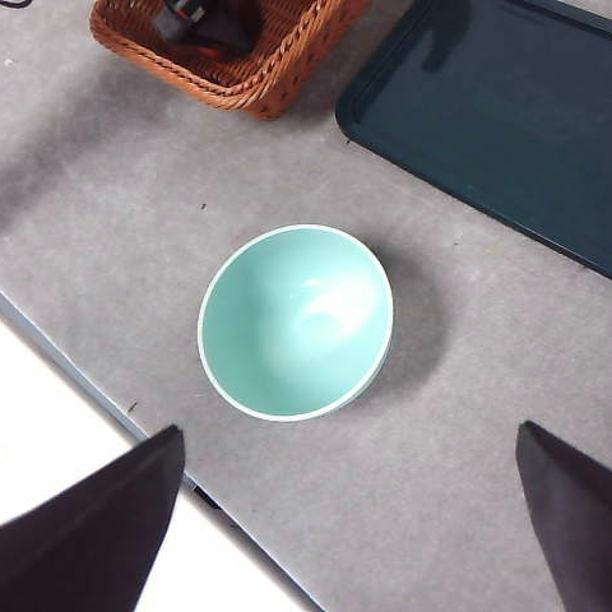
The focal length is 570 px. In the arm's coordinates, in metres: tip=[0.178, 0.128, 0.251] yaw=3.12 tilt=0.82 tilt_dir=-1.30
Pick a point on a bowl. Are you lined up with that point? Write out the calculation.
Bowl: pixel (296, 315)
Spot straight below the gripper: (467, 512)
Offset right in the picture: about -0.104 m
Offset up in the picture: about 0.126 m
Picture right, in the arm's axes = (cos(yaw), sin(yaw)) = (cos(3.12), sin(3.12)) = (-1.000, 0.022)
Picture up, in the arm's axes = (-sin(yaw), cos(yaw)) = (-0.022, -1.000)
Move = offset right * picture right + offset up * picture up = -0.104 * (-1.000, 0.022) + 0.126 * (-0.022, -1.000) = (0.101, -0.128) m
New position = tip + move = (0.178, 0.128) + (0.101, -0.128) = (0.279, 0.000) m
Length of the move = sqrt(0.101^2 + (-0.128)^2) = 0.163 m
Lined up (within 0.02 m)? 0.163 >= 0.02, so no
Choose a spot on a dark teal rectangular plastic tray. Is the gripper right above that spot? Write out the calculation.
Dark teal rectangular plastic tray: pixel (593, 133)
Spot straight below the gripper: (467, 512)
Offset right in the picture: about 0.099 m
Offset up in the picture: about 0.233 m
Picture right, in the arm's axes = (cos(yaw), sin(yaw)) = (cos(3.12), sin(3.12)) = (-1.000, 0.022)
Picture up, in the arm's axes = (-sin(yaw), cos(yaw)) = (-0.022, -1.000)
Move = offset right * picture right + offset up * picture up = 0.099 * (-1.000, 0.022) + 0.233 * (-0.022, -1.000) = (-0.104, -0.231) m
New position = tip + move = (0.178, 0.128) + (-0.104, -0.231) = (0.074, -0.103) m
Length of the move = sqrt((-0.104)^2 + (-0.231)^2) = 0.253 m
Lined up (within 0.02 m)? 0.253 >= 0.02, so no
